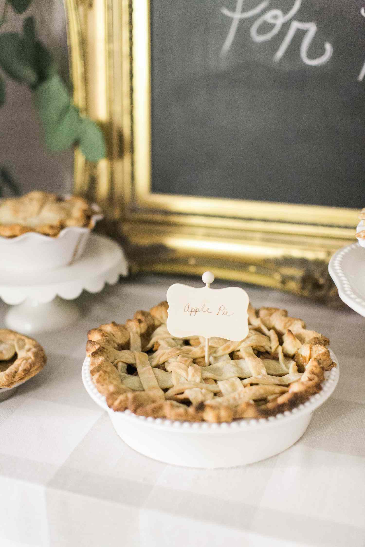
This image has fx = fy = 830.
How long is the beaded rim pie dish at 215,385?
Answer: Approximately 10.1 inches.
